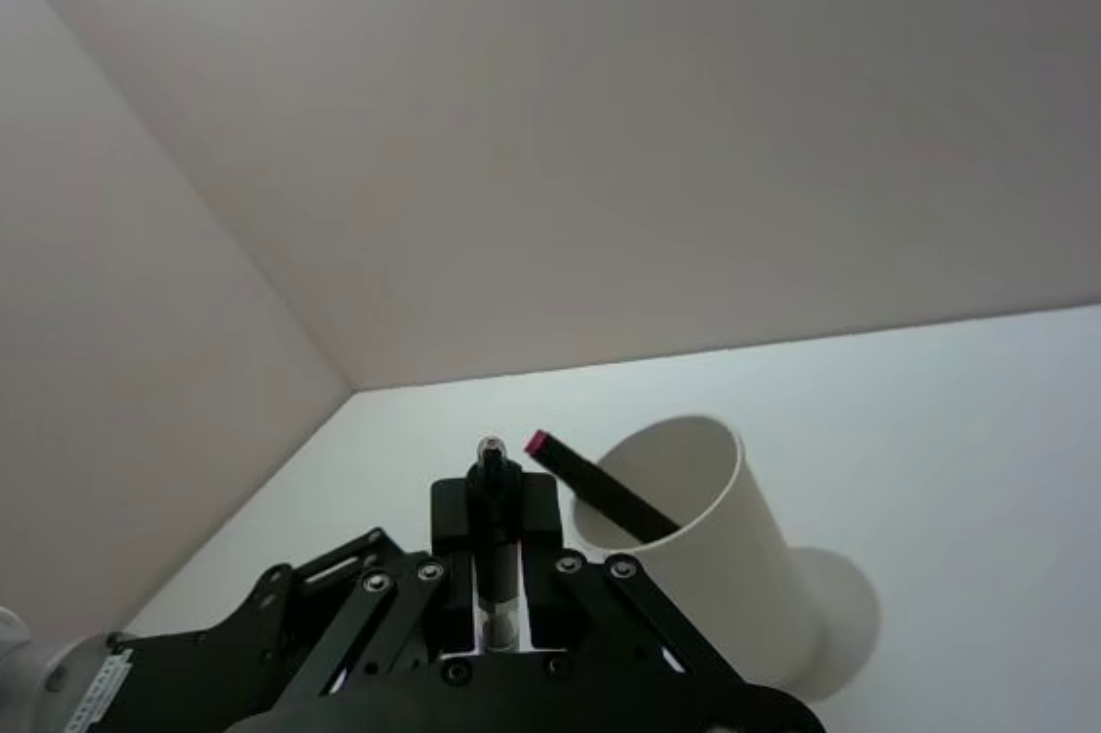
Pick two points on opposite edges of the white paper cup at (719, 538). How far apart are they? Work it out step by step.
Physical span ≈ 12.1 cm
Edges: (610, 452), (819, 617)
Span in pixels = √((819 - 610)² + (617 - 452)²) = 266 px
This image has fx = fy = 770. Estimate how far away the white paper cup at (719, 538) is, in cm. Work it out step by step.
Depth = focal length × physical span / span in pixels = 770 × 12.1 / 266 = 35.0 cm
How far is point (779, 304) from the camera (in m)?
0.573
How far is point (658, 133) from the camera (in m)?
0.544
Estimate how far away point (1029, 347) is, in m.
0.443
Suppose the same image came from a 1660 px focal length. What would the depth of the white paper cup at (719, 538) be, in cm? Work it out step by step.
Depth = focal length × physical span / span in pixels = 1660 × 12.1 / 266 = 75.5 cm
